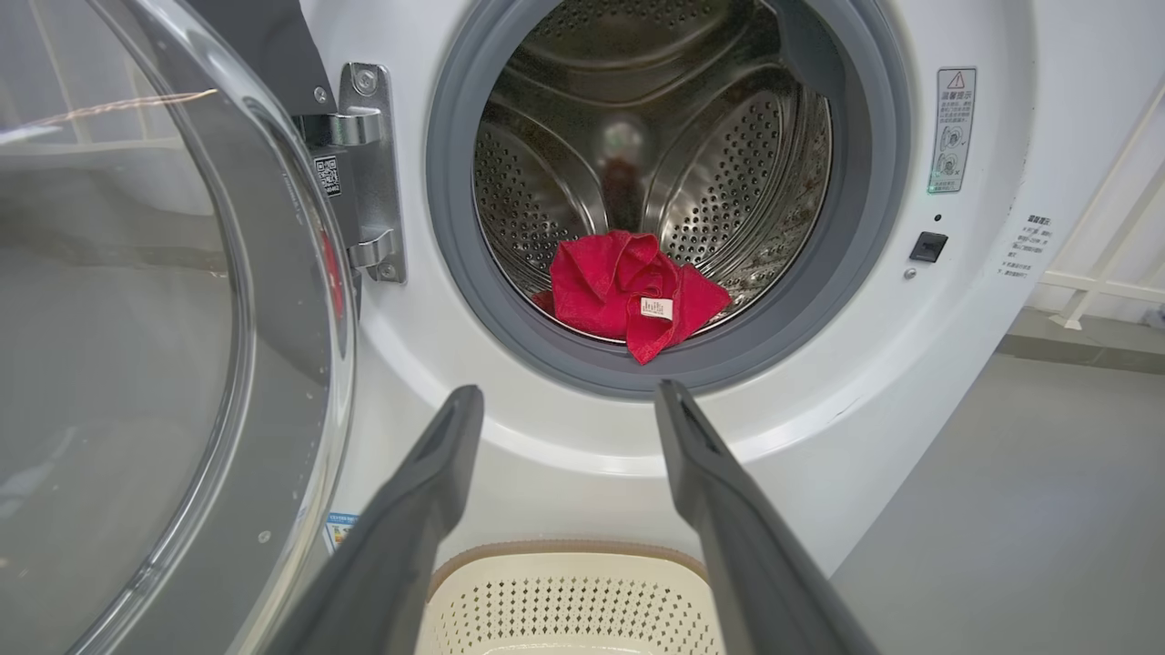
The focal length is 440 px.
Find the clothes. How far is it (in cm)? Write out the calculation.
Location: (633, 290)
Edge pixels: (557, 251), (700, 327)
Apparent size = √((700 - 557)² + (327 - 251)²) = 162 px
Real size ≈ 15.5 cm
Distance = focal length · real size / apparent size = 440 · 15.5 / 162 = 42.1 cm
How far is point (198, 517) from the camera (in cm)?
18.2
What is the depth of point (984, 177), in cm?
28.3
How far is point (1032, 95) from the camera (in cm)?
24.6
